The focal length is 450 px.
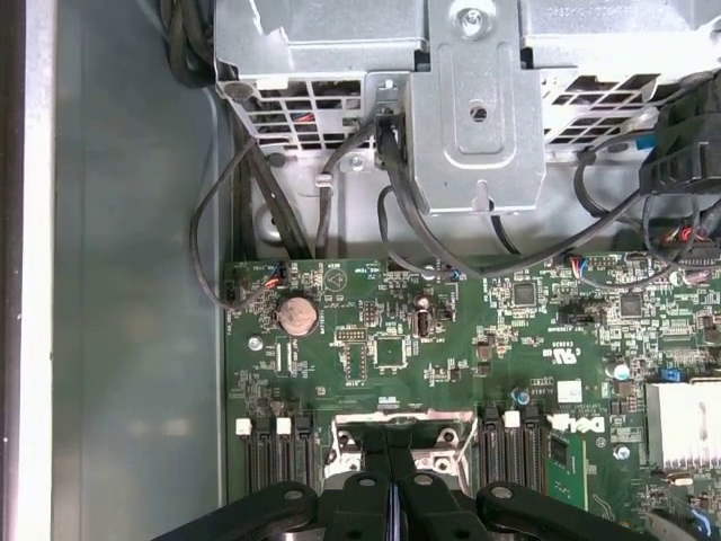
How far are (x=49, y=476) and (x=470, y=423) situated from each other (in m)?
0.195

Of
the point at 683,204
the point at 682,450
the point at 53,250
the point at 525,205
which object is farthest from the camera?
the point at 683,204

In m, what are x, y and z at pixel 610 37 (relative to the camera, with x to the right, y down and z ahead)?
(0.095, -0.089, 0.166)

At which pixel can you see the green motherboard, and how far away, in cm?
(373,338), 24.1 cm

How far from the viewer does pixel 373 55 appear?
16.7cm

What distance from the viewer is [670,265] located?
0.750 ft

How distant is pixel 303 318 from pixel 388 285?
0.049 metres

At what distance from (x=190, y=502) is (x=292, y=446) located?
57mm

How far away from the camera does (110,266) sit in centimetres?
13.7

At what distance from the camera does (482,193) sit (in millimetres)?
163

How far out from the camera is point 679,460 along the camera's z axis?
9.02 inches

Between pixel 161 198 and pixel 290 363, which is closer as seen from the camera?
pixel 161 198

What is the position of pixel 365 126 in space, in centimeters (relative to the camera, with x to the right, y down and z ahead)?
(0.4, -7.2, 21.5)

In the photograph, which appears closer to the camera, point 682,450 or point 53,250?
point 53,250

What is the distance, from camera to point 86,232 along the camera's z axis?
0.123 metres

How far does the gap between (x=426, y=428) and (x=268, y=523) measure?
15.7 cm

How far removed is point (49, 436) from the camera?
94 millimetres

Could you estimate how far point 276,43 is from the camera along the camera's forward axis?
0.545ft
